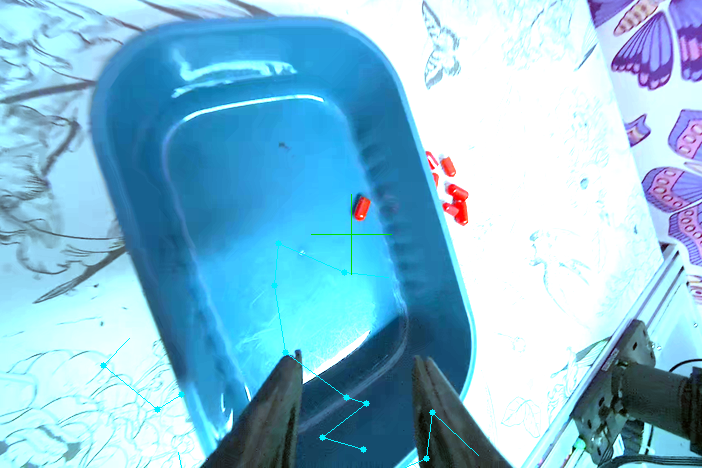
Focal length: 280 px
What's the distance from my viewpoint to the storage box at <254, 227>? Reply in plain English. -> The storage box at <254, 227> sits about 193mm away.
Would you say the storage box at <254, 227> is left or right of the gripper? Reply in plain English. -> I'm going with left.
